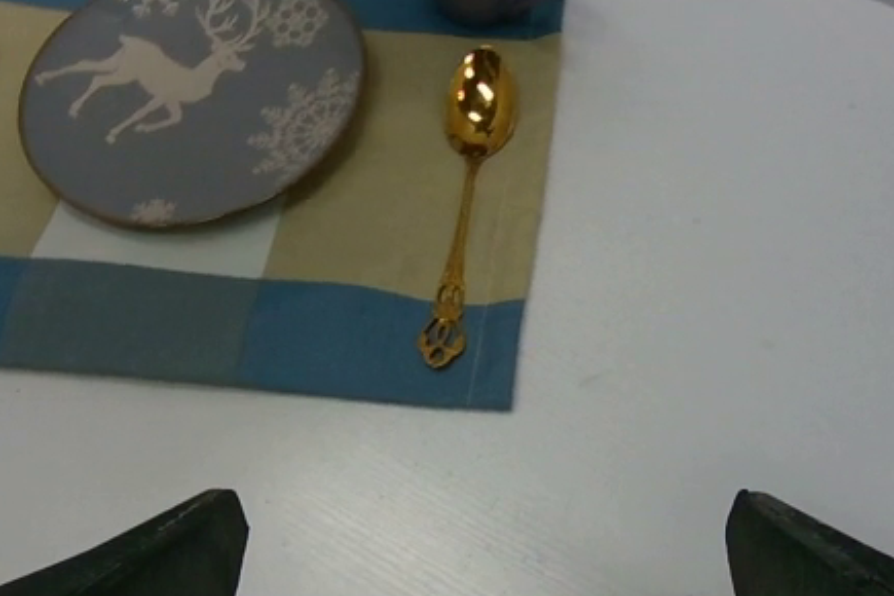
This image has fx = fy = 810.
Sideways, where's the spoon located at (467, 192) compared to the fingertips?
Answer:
The side-to-side move that centers the gripper on the spoon located at (467, 192) is 0.9 centimeters to the left.
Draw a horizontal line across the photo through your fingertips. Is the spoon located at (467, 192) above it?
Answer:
Yes.
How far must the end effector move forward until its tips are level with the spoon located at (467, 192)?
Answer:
In the pointing direction, the distance still to close between the jaws and the spoon located at (467, 192) is 31.1 centimeters.
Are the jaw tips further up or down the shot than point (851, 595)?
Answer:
In the shot, the jaw tips appear further up.
